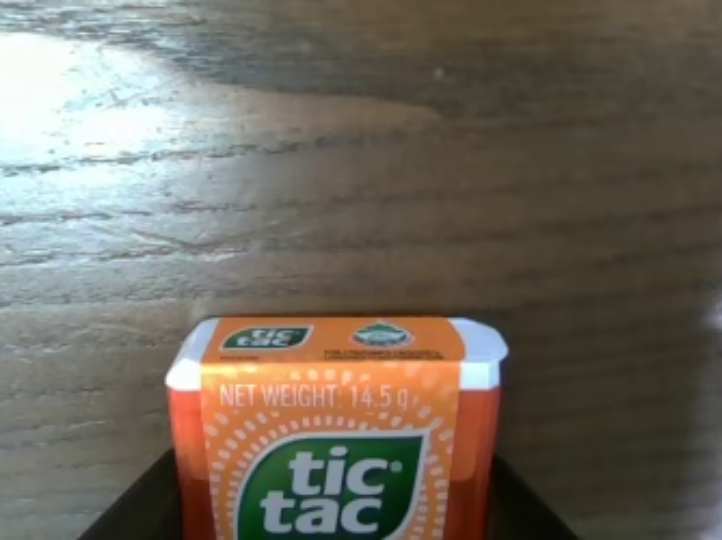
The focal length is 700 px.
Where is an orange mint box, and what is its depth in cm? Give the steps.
Pixel: (331, 409)
Edges: (180, 471), (487, 471)
Apparent size = 487 - 180 = 307 px
Real size ≈ 3.5 cm
Distance = focal length * real size / apparent size = 700 * 3.5 / 307 = 8.0 cm
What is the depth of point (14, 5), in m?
0.085
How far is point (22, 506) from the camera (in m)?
0.100
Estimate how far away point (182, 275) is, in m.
0.094
